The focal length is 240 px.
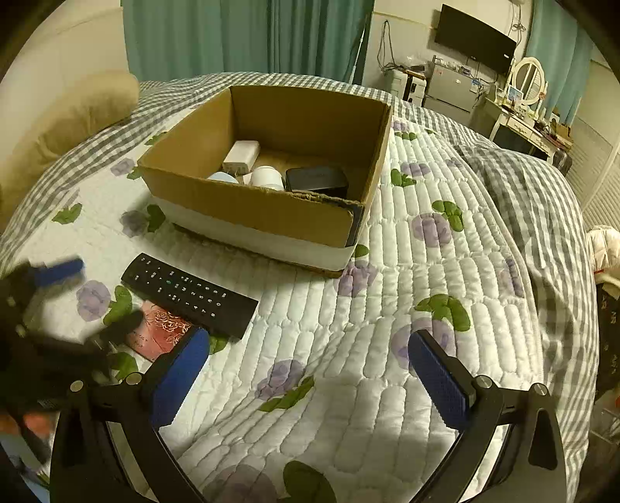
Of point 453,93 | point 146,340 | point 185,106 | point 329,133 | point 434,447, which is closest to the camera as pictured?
point 434,447

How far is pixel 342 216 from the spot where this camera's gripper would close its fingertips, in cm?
7.3

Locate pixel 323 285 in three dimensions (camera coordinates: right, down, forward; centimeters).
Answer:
(1.4, 2.5, 23.4)

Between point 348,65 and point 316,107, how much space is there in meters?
2.121

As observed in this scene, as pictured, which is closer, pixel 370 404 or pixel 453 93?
pixel 370 404

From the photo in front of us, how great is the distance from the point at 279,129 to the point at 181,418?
36.0 cm

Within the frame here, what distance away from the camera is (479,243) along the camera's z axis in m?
0.189

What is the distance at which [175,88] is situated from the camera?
1.506ft

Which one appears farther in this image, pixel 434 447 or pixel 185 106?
pixel 185 106

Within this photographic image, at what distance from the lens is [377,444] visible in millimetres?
94

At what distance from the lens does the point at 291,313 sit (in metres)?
0.217

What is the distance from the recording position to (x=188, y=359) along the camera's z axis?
8.1cm

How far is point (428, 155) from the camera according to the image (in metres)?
0.320

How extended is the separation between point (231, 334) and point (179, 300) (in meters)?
0.061

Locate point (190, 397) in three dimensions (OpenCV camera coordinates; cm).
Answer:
(-10.3, 11.8, 16.2)

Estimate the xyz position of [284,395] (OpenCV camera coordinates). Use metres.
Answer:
(-0.019, 0.102, 0.159)

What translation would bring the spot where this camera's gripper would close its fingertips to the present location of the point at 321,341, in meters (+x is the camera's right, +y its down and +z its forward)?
(0.009, 0.035, 0.070)

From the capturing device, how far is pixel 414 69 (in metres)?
1.228

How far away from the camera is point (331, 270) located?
0.228m

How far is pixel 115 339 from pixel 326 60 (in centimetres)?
243.5

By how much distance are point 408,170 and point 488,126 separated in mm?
1980

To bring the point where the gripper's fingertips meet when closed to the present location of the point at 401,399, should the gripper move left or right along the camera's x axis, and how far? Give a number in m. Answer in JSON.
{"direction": "right", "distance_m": 0.051}

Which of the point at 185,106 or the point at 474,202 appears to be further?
the point at 185,106

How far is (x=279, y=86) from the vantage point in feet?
0.802

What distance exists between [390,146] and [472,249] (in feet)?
0.787

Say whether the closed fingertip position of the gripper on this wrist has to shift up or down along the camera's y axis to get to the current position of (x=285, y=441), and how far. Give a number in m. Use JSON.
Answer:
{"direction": "down", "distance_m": 0.068}

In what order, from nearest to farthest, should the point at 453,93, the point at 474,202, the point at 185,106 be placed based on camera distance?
1. the point at 474,202
2. the point at 185,106
3. the point at 453,93
